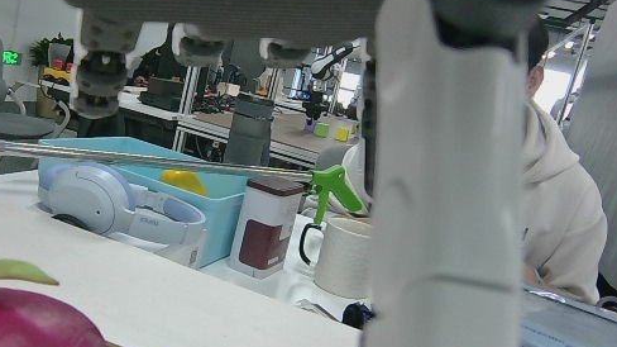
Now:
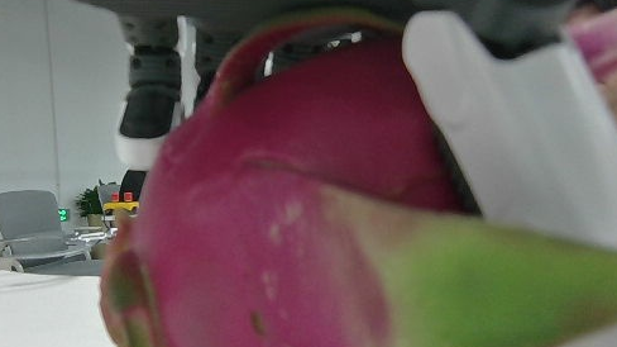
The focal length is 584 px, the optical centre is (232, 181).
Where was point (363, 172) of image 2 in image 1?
out of view
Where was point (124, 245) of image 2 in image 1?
moved
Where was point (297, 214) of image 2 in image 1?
out of view
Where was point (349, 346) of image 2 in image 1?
out of view
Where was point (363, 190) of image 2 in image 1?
out of view
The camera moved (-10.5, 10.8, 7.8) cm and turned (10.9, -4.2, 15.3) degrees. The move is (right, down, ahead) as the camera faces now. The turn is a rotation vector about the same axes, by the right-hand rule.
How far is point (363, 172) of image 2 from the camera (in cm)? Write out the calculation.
In image 1: out of view, so can't triangulate
Depth ~ 8.0 cm
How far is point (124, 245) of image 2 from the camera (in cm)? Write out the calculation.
In image 1: it moved, so can't triangulate
Depth ~ 10.7 cm
